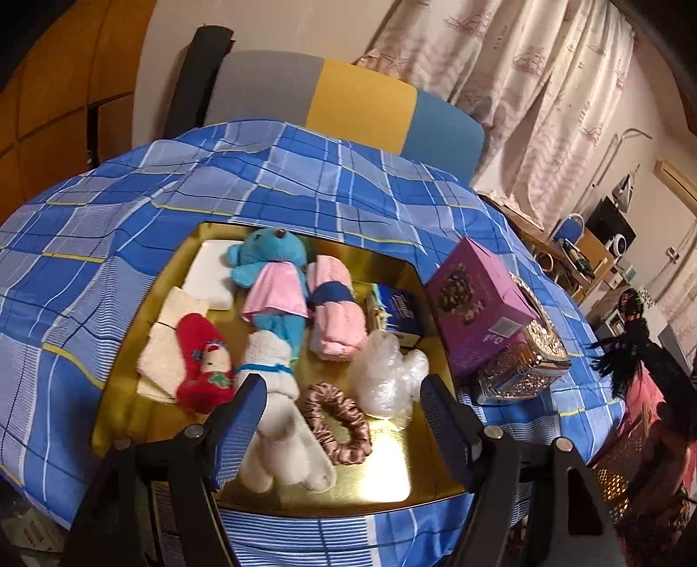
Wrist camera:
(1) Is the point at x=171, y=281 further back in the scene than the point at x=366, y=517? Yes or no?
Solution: yes
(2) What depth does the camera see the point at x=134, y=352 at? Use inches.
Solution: 6.7
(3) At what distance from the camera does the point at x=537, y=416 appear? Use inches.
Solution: 11.1
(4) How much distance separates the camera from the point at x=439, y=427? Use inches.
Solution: 3.4
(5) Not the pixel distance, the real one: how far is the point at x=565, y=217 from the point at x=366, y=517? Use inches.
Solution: 92.5
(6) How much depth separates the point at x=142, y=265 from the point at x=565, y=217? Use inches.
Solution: 48.0
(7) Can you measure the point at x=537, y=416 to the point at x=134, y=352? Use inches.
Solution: 18.9
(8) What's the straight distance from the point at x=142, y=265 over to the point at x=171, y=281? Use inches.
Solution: 3.6
